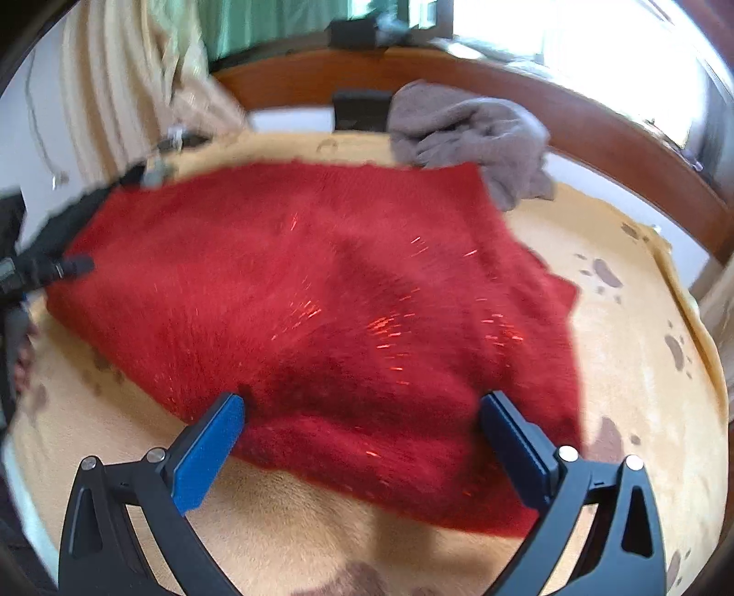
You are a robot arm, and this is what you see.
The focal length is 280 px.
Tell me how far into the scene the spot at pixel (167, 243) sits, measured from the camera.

The camera is 7 in from the spot at pixel (167, 243).

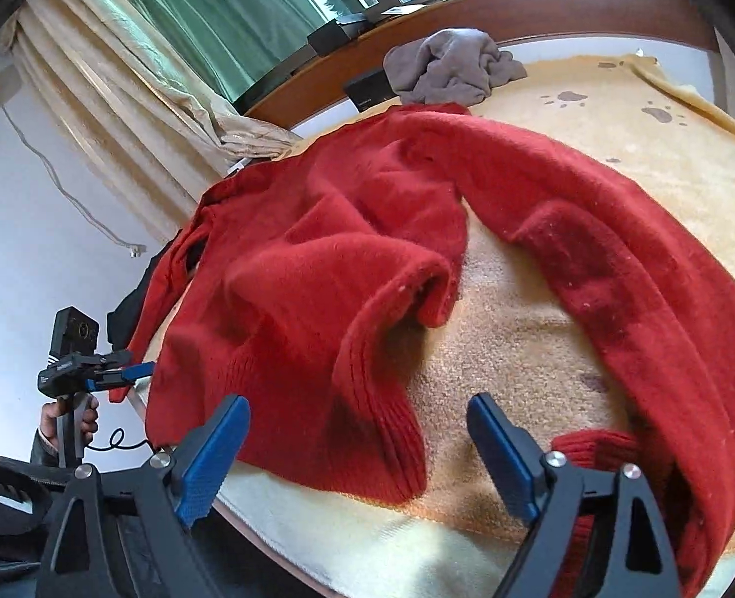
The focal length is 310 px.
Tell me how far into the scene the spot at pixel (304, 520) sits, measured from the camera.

The camera is 5 in from the spot at pixel (304, 520).

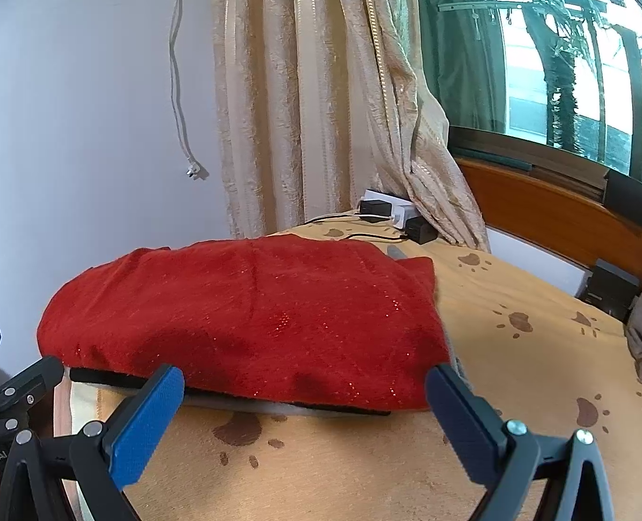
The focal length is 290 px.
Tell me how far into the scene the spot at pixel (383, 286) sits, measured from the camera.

The camera is 11 in from the spot at pixel (383, 286).

